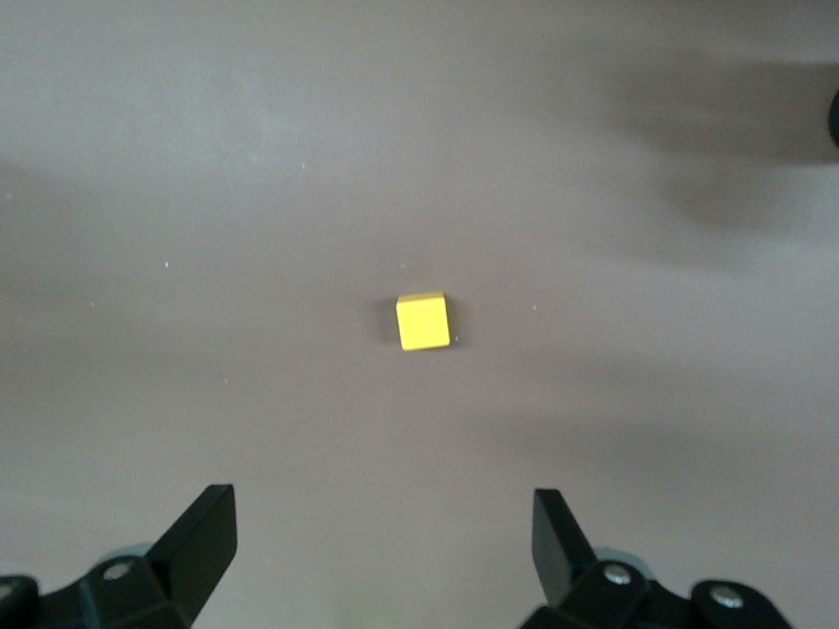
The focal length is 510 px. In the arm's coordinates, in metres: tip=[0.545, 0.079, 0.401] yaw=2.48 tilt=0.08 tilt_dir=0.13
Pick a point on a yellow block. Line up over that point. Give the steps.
Yellow block: at (421, 313)
Where the gripper would land: (427, 316)
Error right in the picture ≈ -0.005 m
Error up in the picture ≈ 0.002 m
Picture right, in the arm's axes = (cos(yaw), sin(yaw)) = (cos(2.48), sin(2.48)) = (-0.789, 0.614)
Picture up, in the arm's axes = (-sin(yaw), cos(yaw)) = (-0.614, -0.789)
Move = error right × picture right + error up × picture up = -0.005 × (-0.789, 0.614) + 0.002 × (-0.614, -0.789) = (0.003, -0.005) m
New position = tip + move = (0.545, 0.079) + (0.003, -0.005) = (0.548, 0.074) m
Length of the move = √(0.003² + (-0.005)²) = 0.006 m
Already lined up (within 0.02 m)? 0.006 < 0.02, so yes
